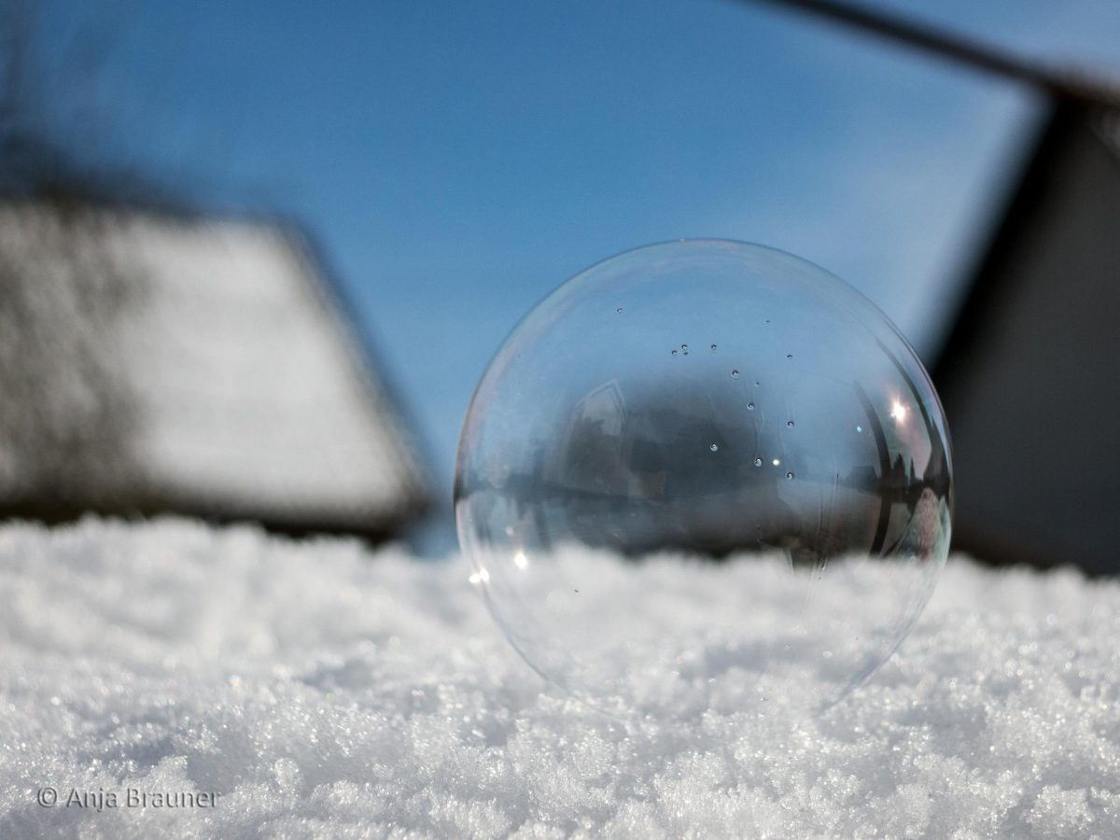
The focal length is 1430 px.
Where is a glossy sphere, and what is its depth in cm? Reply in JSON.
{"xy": [710, 478], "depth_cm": 18.3}
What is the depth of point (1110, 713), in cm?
17.4
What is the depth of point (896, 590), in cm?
19.0
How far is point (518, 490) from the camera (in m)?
0.194
